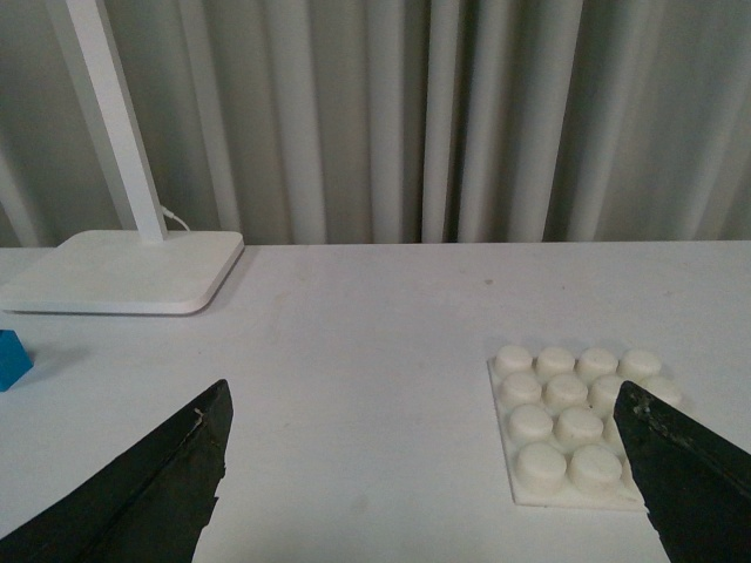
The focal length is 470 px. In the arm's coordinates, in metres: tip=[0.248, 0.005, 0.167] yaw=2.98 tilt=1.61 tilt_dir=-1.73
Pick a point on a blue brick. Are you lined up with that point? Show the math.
Blue brick: at (14, 358)
Spot straight below the gripper: below the picture
Error right in the picture ≈ -0.295 m
Error up in the picture ≈ 0.213 m
Picture right, in the arm's axes = (cos(yaw), sin(yaw)) = (cos(2.98), sin(2.98)) = (-0.987, 0.161)
Picture up, in the arm's axes = (-sin(yaw), cos(yaw)) = (-0.161, -0.987)
Move = error right * picture right + error up * picture up = -0.295 * (-0.987, 0.161) + 0.213 * (-0.161, -0.987) = (0.257, -0.258) m
Target = tip + move = (0.248, 0.005) + (0.257, -0.258) = (0.505, -0.253) m
Length of the move = sqrt(0.257^2 + (-0.258)^2) = 0.364 m
Lined up (within 0.02 m)? 0.364 >= 0.02, so no
